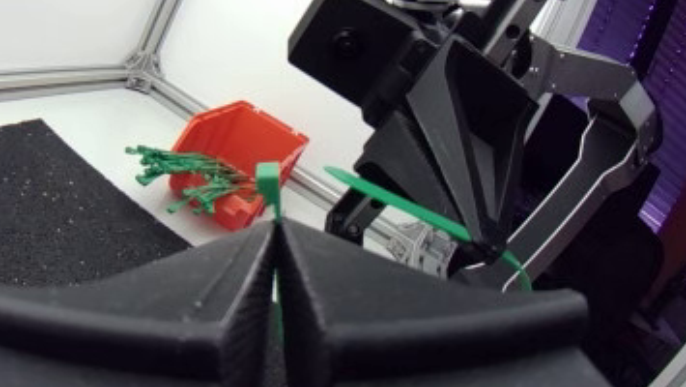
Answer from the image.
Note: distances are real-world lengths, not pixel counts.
range point column 509, row 161 to point column 348, row 235 ... 97 millimetres
point column 348, row 235 camera range ... 221 millimetres
distance from point column 213, row 134 to point column 339, row 146 ... 274 millimetres
